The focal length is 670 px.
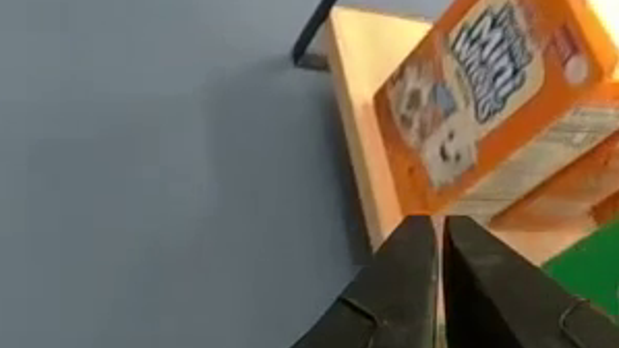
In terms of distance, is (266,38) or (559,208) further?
(266,38)

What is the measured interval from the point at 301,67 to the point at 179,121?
8.3 centimetres

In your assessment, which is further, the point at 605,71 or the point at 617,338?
the point at 605,71

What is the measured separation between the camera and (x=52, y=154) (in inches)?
11.87

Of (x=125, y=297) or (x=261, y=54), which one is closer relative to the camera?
(x=125, y=297)

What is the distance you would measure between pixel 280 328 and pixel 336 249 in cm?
5.0

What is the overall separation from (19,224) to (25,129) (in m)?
0.045

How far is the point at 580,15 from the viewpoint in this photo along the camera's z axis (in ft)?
0.708

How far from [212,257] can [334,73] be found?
4.29 inches

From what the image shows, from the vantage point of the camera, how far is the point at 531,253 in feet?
1.040

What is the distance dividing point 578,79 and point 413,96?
94 millimetres

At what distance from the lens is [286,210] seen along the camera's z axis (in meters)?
0.332

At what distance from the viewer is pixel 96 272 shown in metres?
0.284

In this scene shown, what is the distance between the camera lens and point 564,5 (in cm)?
22.1

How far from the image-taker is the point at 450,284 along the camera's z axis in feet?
0.299

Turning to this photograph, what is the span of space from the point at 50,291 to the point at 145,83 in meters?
0.111

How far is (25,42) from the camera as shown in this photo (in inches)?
12.74

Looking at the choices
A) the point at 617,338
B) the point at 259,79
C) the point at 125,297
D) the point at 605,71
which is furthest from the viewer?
the point at 259,79

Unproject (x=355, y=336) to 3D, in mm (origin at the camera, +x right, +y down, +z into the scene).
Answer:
(5, 16, 68)

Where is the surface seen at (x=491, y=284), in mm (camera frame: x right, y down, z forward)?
(21, 13, 78)

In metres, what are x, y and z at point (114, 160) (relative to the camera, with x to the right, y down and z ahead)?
(-0.085, -0.007, 0.311)

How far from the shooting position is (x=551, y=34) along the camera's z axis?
0.741ft

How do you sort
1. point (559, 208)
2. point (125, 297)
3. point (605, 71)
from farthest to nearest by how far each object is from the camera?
point (559, 208) > point (125, 297) > point (605, 71)
